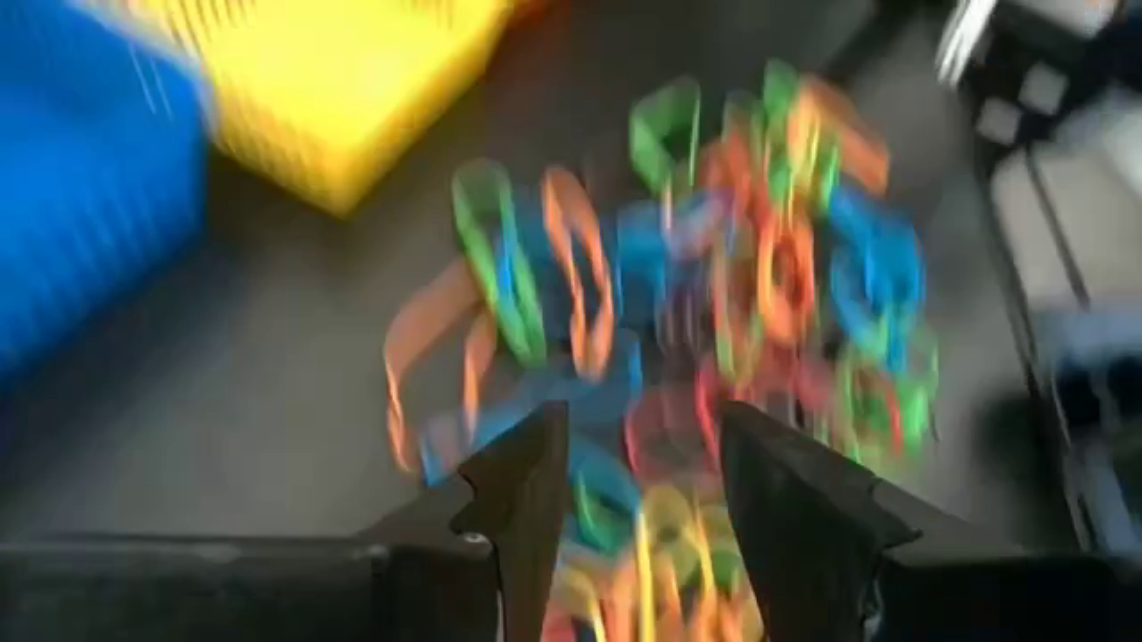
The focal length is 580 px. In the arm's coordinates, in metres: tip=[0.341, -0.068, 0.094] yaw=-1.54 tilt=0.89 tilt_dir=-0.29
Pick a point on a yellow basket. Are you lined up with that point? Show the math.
Yellow basket: at (334, 72)
Going straight down, the gripper lands at: (495, 518)
Gap right in the image ~ -0.084 m
Gap up in the image ~ 0.182 m
Image right, in the arm's axes = (cos(yaw), sin(yaw)) = (cos(-1.54), sin(-1.54)) = (0.031, -1.000)
Image up, in the arm's axes = (-sin(yaw), cos(yaw)) = (1.000, 0.031)
Move = gap right * image right + gap up * image up = -0.084 * (0.031, -1.000) + 0.182 * (1.000, 0.031) = (0.179, 0.090) m
Goal = tip + move = (0.341, -0.068) + (0.179, 0.090) = (0.520, 0.022) m
Distance to move = sqrt(0.179**2 + 0.090**2) = 0.200 m
Lined up (within 0.02 m)? 0.200 >= 0.02, so no
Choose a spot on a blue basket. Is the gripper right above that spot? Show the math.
Blue basket: at (100, 116)
Going straight down, the gripper lands at: (495, 518)
Gap right in the image ~ -0.146 m
Gap up in the image ~ 0.117 m
Image right, in the arm's axes = (cos(yaw), sin(yaw)) = (cos(-1.54), sin(-1.54)) = (0.031, -1.000)
Image up, in the arm's axes = (-sin(yaw), cos(yaw)) = (1.000, 0.031)
Move = gap right * image right + gap up * image up = -0.146 * (0.031, -1.000) + 0.117 * (1.000, 0.031) = (0.112, 0.150) m
Goal = tip + move = (0.341, -0.068) + (0.112, 0.150) = (0.453, 0.082) m
Distance to move = sqrt(0.112**2 + 0.150**2) = 0.187 m
Lined up (within 0.02 m)? 0.187 >= 0.02, so no
